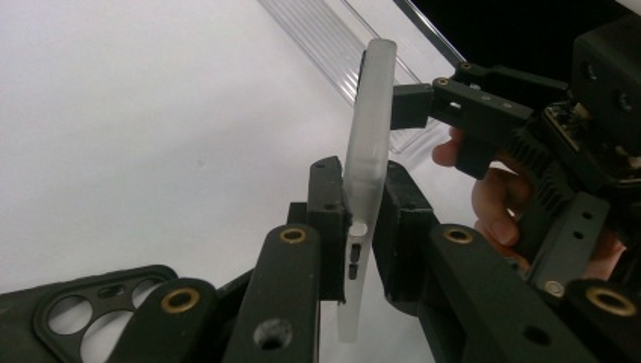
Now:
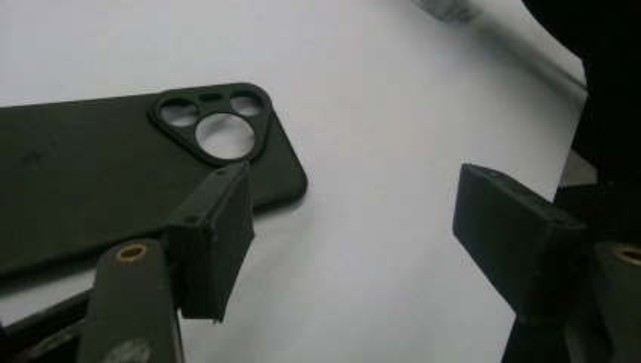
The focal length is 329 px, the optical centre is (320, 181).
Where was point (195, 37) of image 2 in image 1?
[122, 192]
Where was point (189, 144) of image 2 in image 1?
[69, 360]
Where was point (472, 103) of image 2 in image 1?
hidden
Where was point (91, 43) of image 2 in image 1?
out of view
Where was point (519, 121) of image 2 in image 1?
hidden
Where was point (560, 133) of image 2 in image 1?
hidden
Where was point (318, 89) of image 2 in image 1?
[241, 256]
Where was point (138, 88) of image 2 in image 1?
[39, 267]
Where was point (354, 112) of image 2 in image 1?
hidden
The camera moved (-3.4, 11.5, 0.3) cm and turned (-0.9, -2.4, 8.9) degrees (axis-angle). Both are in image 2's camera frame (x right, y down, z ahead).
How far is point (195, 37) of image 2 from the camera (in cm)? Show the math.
Same point in image 1: (122, 192)
Lens distortion: small
Corrected for the turn = (122, 192) rotated by (0.9, 2.4, -8.9) degrees = (144, 215)
Shift in y = 215 - 37 = 178 px
Pixels from centre = 215 - 181 = 34 px
Depth = (focal length * move down - pixels from centre * move ahead) / shift = (329 * 11.5 - 34 * 0.3) / 178 = (3783.5 - 10.2) / 178 = 3773.3 / 178 = 21.2 cm
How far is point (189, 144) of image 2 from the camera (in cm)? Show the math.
Same point in image 1: (69, 360)
Lens distortion: small
Corrected for the turn = (69, 360) rotated by (0.9, 2.4, -8.9) degrees = (121, 383)
Shift in y = 383 - 144 = 239 px
Pixels from centre = 383 - 181 = 202 px
Depth = (focal length * move down - pixels from centre * move ahead) / shift = (329 * 11.5 - 202 * 0.3) / 239 = (3783.5 - 60.6) / 239 = 3722.9 / 239 = 15.6 cm
